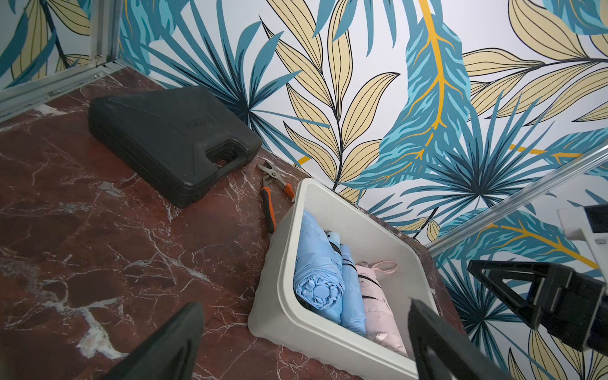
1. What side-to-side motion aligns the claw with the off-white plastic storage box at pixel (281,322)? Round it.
It's 2 cm left.
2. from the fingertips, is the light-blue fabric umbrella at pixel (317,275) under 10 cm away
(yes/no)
No
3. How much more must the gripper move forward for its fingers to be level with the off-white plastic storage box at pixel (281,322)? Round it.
Still 8 cm.
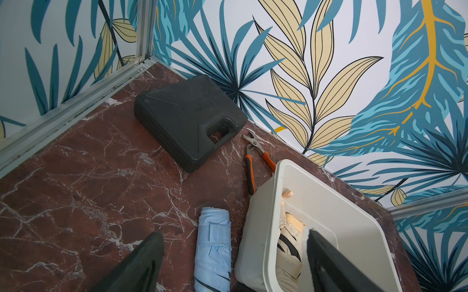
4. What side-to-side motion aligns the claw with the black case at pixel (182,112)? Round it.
It's 11 cm left.
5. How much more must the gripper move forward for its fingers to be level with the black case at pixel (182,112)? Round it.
Still 30 cm.
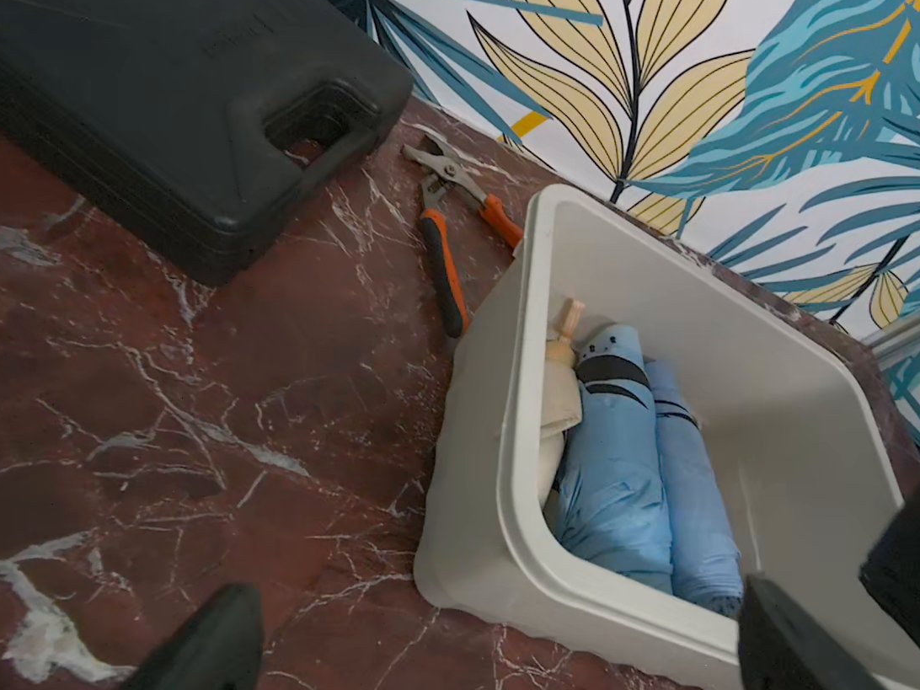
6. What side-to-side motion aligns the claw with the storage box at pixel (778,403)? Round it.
It's 22 cm right.
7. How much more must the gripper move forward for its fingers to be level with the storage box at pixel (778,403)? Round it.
Still 29 cm.
